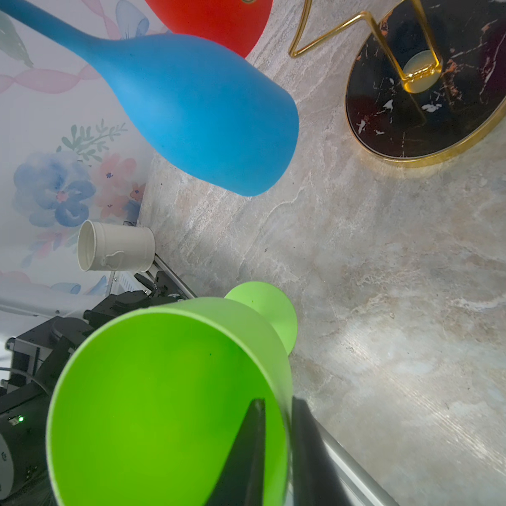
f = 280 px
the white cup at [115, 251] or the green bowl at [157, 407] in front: The green bowl.
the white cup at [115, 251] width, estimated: 0.084 m.
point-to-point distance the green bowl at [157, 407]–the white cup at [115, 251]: 0.479 m.
